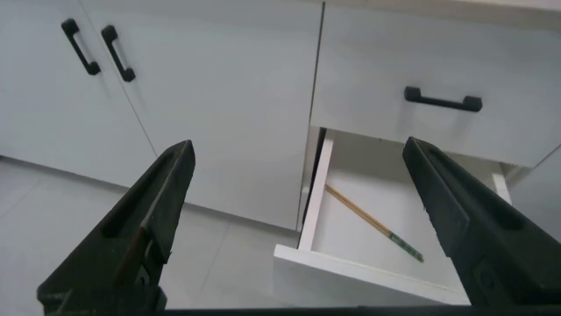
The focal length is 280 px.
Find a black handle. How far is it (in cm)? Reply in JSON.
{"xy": [443, 99], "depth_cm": 38.7}
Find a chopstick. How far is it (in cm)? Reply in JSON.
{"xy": [372, 223], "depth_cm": 57.5}
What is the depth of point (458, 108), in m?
0.384
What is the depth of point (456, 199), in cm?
9.1
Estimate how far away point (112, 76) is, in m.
0.520
